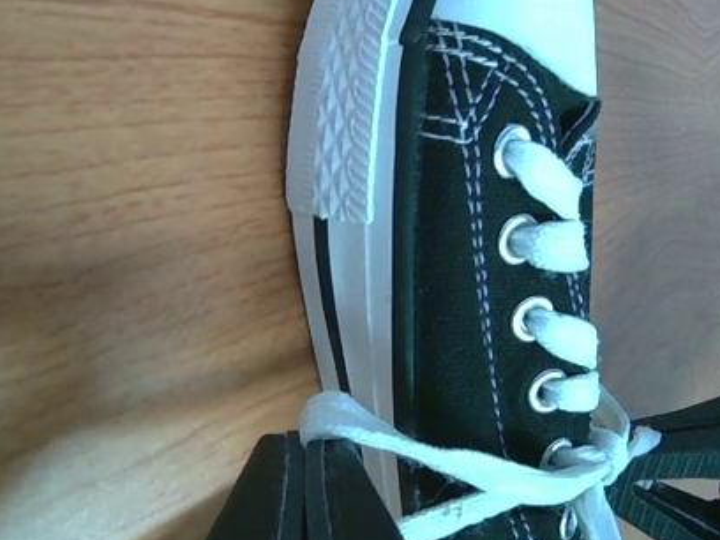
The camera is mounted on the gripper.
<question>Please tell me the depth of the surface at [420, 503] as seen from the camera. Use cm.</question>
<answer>12.7 centimetres</answer>
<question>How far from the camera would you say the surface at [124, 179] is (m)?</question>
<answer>0.108 metres</answer>
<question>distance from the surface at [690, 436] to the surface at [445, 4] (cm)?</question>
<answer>15.9 centimetres</answer>
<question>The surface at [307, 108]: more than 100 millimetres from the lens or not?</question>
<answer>Yes</answer>
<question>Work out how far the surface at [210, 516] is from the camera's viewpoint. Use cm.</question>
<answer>12.3 centimetres</answer>
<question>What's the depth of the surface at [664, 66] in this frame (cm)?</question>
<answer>30.8 centimetres</answer>
